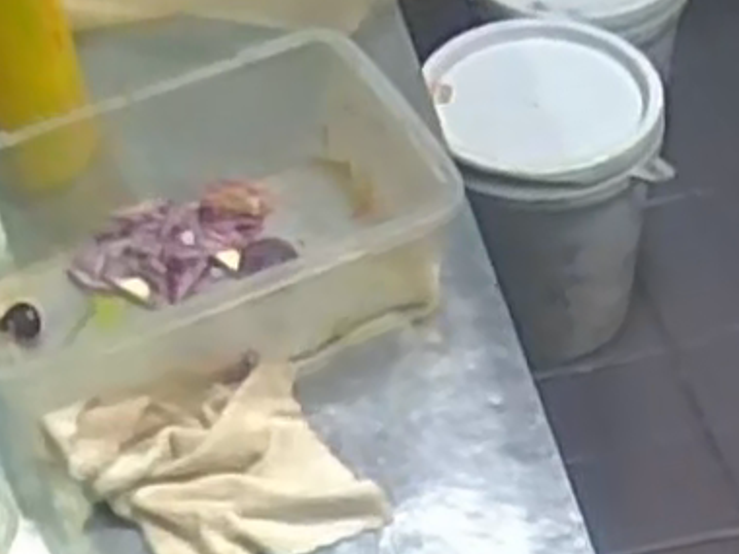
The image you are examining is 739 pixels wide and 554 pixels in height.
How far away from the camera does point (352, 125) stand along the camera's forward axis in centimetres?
87.7

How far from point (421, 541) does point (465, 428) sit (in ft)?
0.273

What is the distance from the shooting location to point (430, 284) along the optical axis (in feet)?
2.876

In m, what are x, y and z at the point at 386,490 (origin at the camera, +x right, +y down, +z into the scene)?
(0.009, 0.121, 0.771)

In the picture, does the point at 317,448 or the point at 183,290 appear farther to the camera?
the point at 183,290

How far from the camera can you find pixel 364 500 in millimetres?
765

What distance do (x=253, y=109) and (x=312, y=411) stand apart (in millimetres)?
232

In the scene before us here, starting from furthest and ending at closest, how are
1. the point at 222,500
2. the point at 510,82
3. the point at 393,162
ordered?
the point at 510,82 → the point at 393,162 → the point at 222,500

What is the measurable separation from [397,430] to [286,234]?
7.09 inches

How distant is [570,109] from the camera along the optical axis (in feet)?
5.406

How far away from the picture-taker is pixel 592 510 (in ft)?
5.321

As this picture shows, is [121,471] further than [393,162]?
No

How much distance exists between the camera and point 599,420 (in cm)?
171.6

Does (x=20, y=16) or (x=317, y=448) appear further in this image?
(x=20, y=16)

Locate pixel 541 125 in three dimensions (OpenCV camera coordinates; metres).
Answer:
(0.203, -0.179, 1.621)

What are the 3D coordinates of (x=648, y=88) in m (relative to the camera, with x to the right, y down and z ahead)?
(0.340, -0.230, 1.678)

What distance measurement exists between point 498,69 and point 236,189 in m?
0.821

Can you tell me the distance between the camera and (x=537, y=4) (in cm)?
176.9

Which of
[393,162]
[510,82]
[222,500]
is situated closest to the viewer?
[222,500]

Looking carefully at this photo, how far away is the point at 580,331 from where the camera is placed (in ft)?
5.845

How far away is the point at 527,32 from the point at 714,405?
531 mm

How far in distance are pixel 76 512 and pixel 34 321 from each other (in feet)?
0.504

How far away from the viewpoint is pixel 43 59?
91.3 centimetres
